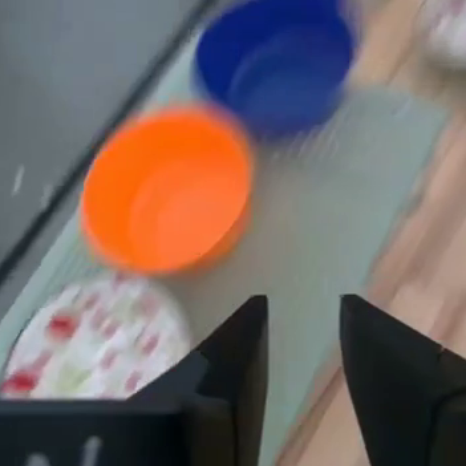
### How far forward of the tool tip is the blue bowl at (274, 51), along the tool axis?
Looks like 277 millimeters.

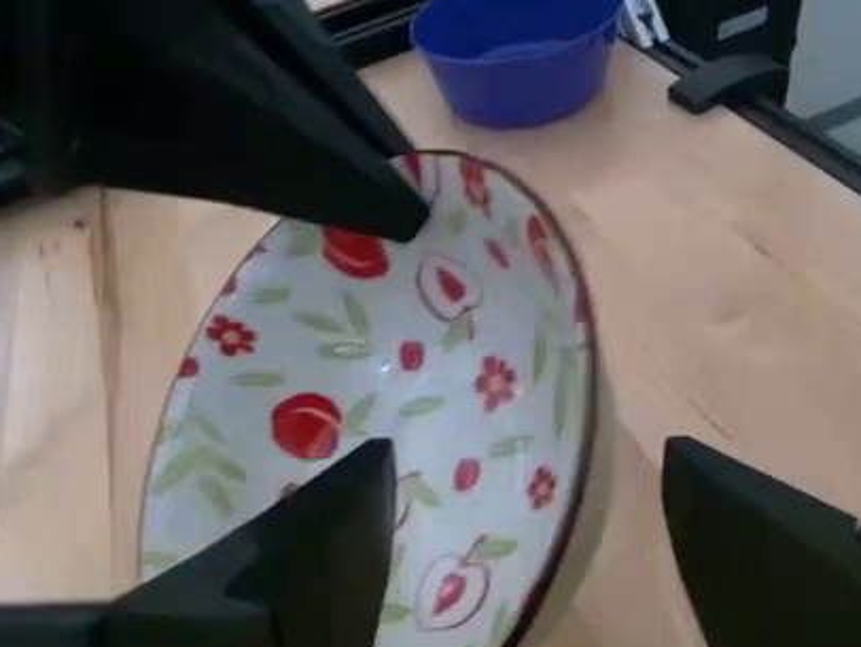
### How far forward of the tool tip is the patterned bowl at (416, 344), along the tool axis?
Looks like 59 millimeters.

